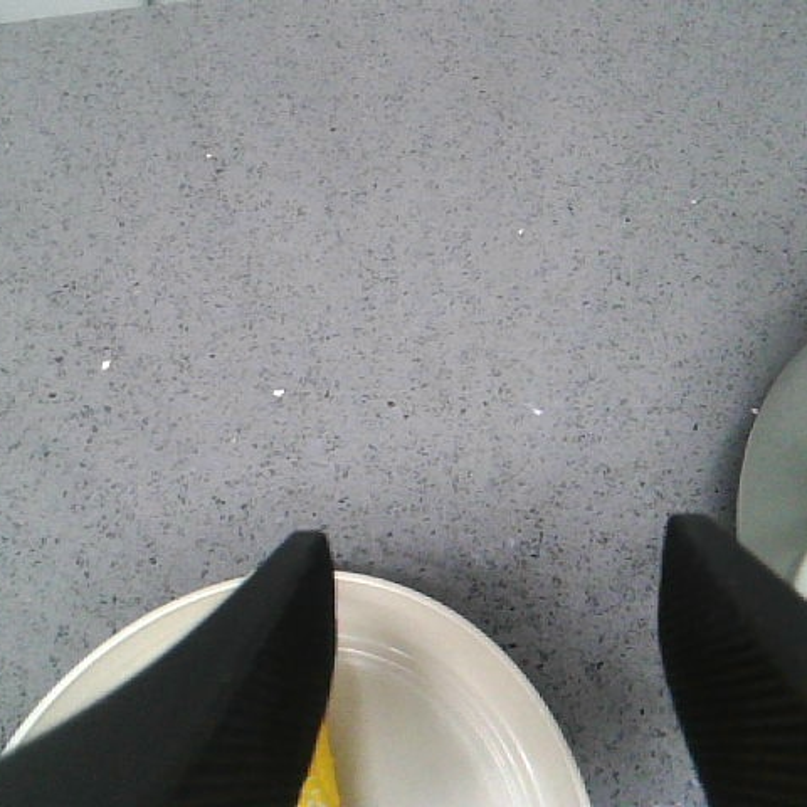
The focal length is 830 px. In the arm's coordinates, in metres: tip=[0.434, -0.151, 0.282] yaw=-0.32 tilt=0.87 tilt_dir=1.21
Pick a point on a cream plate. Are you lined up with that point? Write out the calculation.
Cream plate: at (439, 722)
Going straight down, the gripper lands at: (449, 720)
Gap right in the picture ≈ -0.003 m
Gap up in the picture ≈ 0.000 m
Picture right, in the arm's axes = (cos(yaw), sin(yaw)) = (cos(-0.32), sin(-0.32)) = (0.949, -0.315)
Picture up, in the arm's axes = (-sin(yaw), cos(yaw)) = (0.315, 0.949)
Move = gap right × picture right + gap up × picture up = -0.003 × (0.949, -0.315) + 0.000 × (0.315, 0.949) = (-0.003, 0.001) m
New position = tip + move = (0.434, -0.151) + (-0.003, 0.001) = (0.431, -0.150) m
Distance to move = √((-0.003)² + 0.001²) = 0.003 m
Lined up (within 0.02 m)? 0.003 < 0.02, so yes
